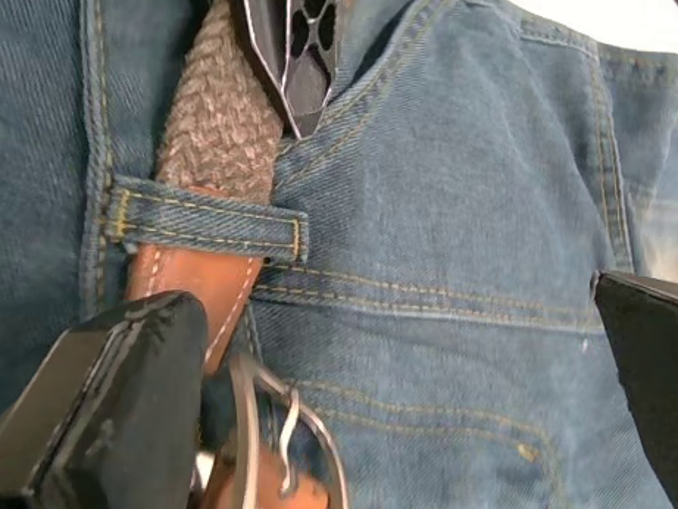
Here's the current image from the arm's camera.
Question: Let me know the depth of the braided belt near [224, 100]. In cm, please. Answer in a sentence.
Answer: In camera coordinates, the braided belt near [224, 100] has a depth of 13.6 cm.

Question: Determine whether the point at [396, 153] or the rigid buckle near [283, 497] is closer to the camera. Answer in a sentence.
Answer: Looking at the point at [396, 153] and the rigid buckle near [283, 497], what sits nearer the lens is the rigid buckle near [283, 497].

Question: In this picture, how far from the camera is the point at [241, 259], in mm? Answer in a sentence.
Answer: The point at [241, 259] is at a depth of 132 mm.

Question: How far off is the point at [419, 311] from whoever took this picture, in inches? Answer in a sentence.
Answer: Relative to the camera, the point at [419, 311] sits at a depth of 7.1 in.

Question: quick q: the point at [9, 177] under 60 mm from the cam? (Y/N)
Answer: N.

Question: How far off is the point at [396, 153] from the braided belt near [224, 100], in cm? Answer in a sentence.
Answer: From the braided belt near [224, 100] to the point at [396, 153] it is 7.3 cm.

